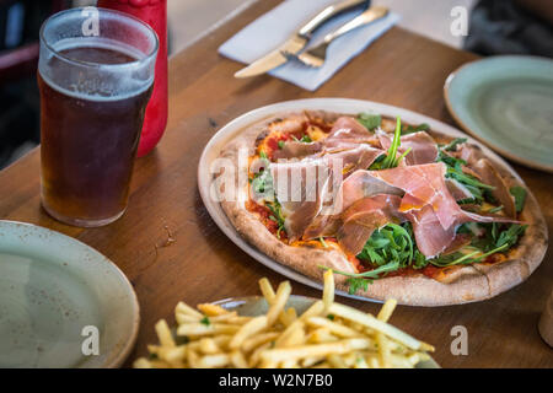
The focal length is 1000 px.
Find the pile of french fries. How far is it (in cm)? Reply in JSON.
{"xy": [284, 337], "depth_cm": 64.5}
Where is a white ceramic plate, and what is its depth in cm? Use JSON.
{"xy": [301, 106], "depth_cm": 98.0}
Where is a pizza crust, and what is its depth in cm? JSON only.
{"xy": [392, 285], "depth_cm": 77.2}
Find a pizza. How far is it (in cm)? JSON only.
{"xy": [381, 206], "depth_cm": 80.8}
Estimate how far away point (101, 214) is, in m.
0.804
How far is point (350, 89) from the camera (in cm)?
105.7
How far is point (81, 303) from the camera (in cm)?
72.5
